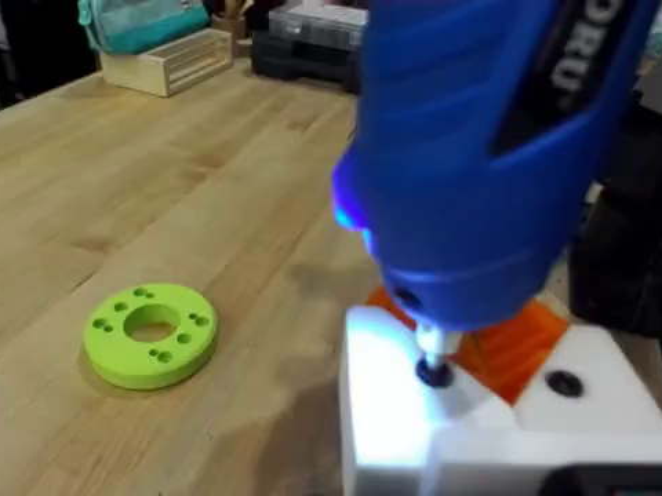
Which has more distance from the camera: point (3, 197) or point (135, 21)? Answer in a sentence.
In terms of distance to the camera, between point (135, 21) and point (3, 197) the larger belongs to point (135, 21).

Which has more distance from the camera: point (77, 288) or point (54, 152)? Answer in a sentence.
In terms of distance to the camera, between point (54, 152) and point (77, 288) the larger belongs to point (54, 152).

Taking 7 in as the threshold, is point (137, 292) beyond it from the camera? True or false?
True.

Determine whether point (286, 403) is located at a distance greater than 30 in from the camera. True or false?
False.

